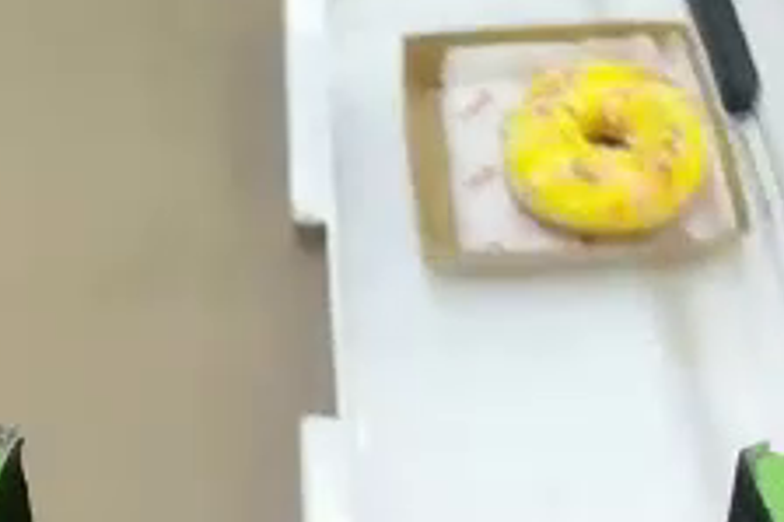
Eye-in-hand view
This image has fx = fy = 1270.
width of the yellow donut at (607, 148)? 9.2 cm
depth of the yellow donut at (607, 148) 56.6 cm
